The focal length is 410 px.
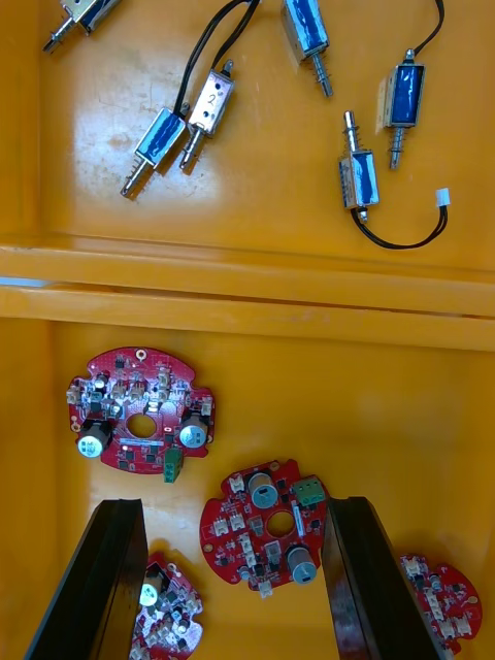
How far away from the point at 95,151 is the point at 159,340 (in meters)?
0.117

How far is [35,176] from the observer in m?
0.231

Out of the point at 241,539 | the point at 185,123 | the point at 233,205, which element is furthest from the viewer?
the point at 241,539

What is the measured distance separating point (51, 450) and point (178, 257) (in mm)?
164

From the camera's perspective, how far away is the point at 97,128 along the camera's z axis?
0.230 m

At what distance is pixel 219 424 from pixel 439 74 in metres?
0.243

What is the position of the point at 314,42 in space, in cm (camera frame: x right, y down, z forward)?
(4.0, -14.5, 20.9)

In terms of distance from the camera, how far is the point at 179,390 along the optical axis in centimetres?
24.6

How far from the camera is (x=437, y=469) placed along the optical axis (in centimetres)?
26.8

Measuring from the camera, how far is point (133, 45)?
0.222 meters

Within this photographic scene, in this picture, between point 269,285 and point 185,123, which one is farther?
point 185,123

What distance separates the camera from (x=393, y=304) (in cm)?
18.4

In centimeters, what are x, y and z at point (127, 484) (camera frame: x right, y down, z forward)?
(-7.4, 11.0, 27.1)

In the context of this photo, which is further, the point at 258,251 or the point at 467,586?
the point at 467,586

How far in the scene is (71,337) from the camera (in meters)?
0.251

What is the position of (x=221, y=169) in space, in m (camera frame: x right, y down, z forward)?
(-0.010, -0.087, 0.235)

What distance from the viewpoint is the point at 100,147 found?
23.2cm

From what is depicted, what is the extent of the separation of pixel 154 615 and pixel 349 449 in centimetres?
17.7

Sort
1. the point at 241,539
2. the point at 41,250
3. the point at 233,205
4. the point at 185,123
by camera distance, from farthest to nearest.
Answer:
the point at 241,539
the point at 233,205
the point at 185,123
the point at 41,250

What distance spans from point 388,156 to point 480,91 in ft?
0.198

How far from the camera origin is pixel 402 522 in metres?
0.275

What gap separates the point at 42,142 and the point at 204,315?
0.147 m

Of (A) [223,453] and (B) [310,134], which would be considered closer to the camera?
(B) [310,134]
